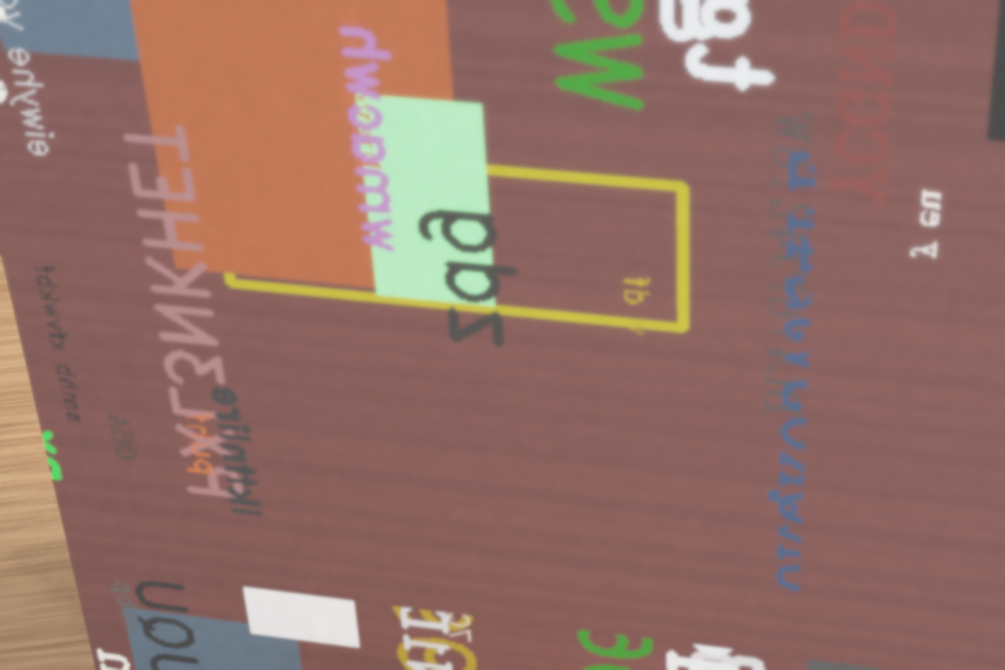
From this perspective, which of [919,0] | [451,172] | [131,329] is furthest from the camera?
[131,329]

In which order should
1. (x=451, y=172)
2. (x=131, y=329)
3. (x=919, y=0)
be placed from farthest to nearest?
(x=131, y=329)
(x=451, y=172)
(x=919, y=0)

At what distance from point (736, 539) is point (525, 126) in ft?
0.176

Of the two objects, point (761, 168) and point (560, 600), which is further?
point (560, 600)

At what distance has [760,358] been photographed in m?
0.227

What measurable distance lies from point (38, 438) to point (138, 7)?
7.93 inches

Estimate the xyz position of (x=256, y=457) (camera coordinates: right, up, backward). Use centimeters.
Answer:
(-2.7, -1.3, -25.1)

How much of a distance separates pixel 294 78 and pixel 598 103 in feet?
0.097

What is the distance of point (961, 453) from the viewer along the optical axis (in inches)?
8.98

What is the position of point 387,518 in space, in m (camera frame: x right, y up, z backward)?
(-0.013, -0.020, -0.252)

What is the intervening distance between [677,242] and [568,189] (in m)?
0.012

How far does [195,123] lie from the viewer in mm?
224

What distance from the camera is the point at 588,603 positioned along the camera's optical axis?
0.830 ft

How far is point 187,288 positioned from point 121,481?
0.031 m

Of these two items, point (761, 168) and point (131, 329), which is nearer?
point (761, 168)

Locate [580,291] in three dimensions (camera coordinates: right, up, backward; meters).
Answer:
(0.008, 0.004, -0.226)

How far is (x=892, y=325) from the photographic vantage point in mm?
220

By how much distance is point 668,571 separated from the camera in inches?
9.73

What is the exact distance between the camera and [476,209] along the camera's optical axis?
0.223 m

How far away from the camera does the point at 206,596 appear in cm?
26.6

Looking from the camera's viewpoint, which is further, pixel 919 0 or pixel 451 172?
pixel 451 172

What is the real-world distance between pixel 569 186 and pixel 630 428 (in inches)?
1.18

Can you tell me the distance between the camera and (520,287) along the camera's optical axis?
0.228 m
